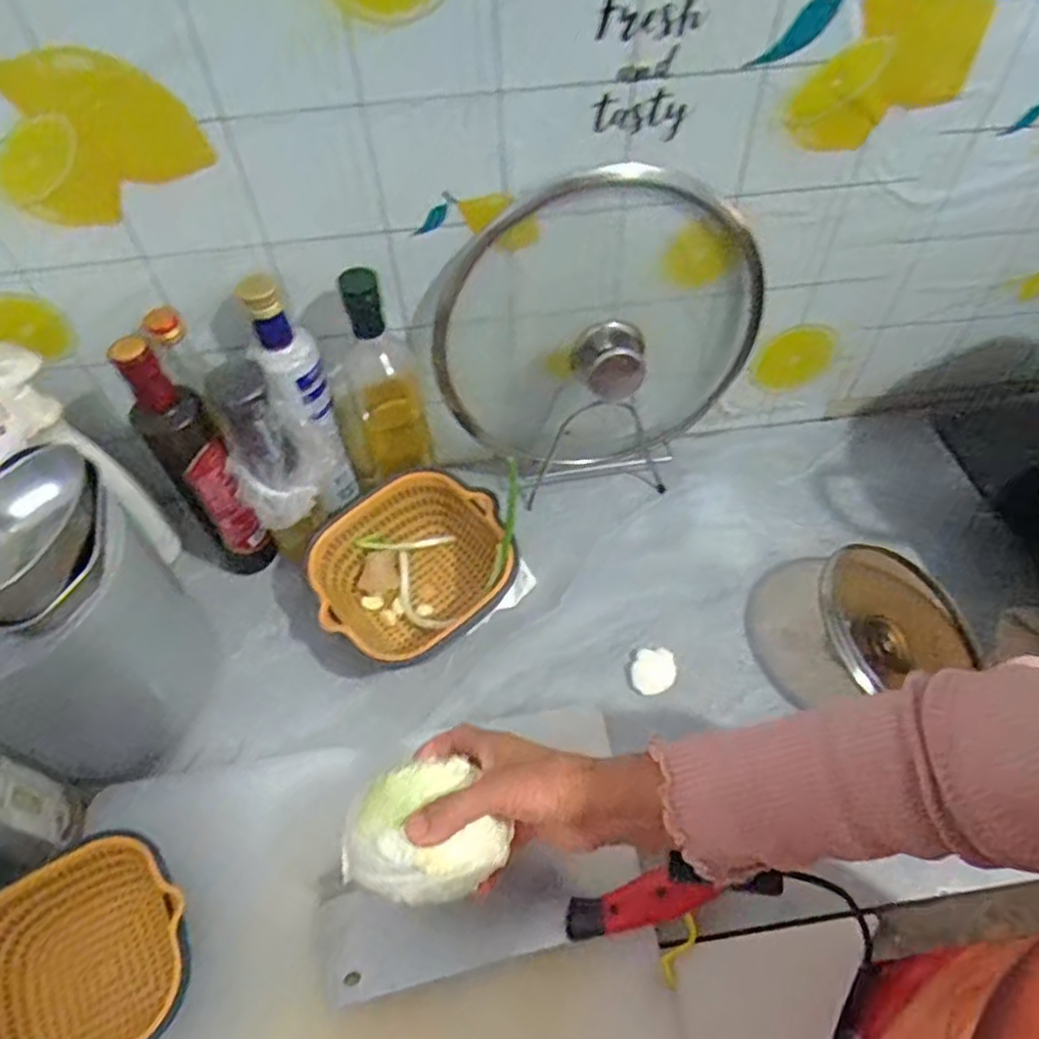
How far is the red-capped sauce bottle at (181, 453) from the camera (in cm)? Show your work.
Edges: (118, 339), (268, 565)
Actual span ≈ 24.2 cm
Span in the image = √((268 − 118)² + (565 − 339)²) = 271 px
Focal length ≈ 730 px
Distance from the camera = focal length × actual span ÷ span in the image = 730 × 24.2 ÷ 271 = 65.2 cm
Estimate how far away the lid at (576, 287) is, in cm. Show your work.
Edges: (418, 314), (763, 314)
Actual span ≈ 33.0 cm
Span in the image = 763 − 418 = 345 px
Distance from the camera = focal length × actual span ÷ span in the image = 730 × 33.0 ÷ 345 = 69.8 cm
